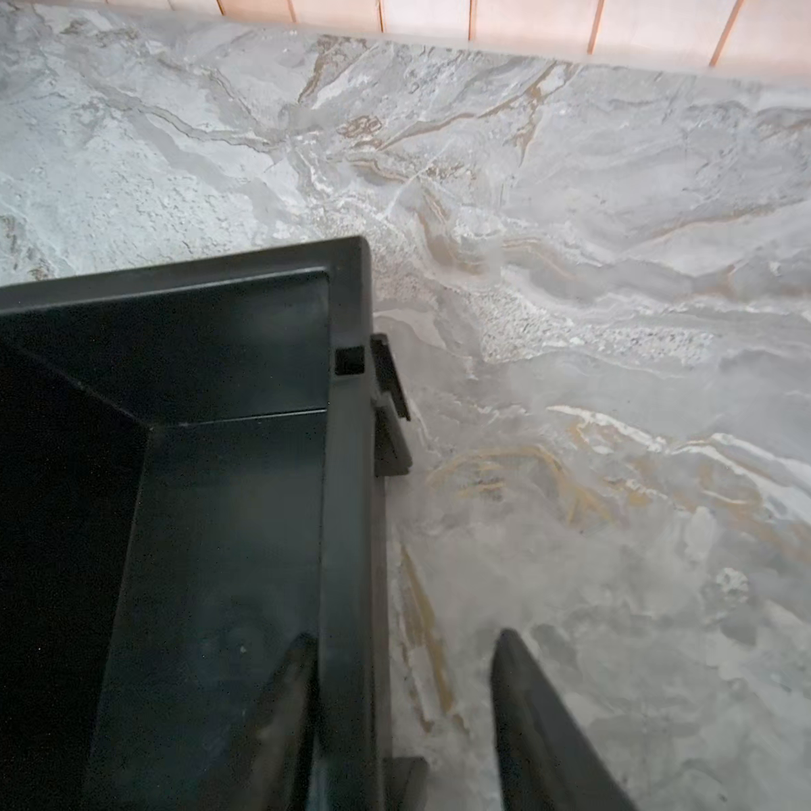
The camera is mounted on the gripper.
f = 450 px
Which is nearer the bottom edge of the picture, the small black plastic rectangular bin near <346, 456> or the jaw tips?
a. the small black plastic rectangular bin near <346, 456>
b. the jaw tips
b
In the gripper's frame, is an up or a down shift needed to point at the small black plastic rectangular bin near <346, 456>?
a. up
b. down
a
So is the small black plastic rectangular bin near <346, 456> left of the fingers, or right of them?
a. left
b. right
a
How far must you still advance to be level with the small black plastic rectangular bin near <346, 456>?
19 mm
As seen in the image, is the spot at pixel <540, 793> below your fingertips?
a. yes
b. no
a
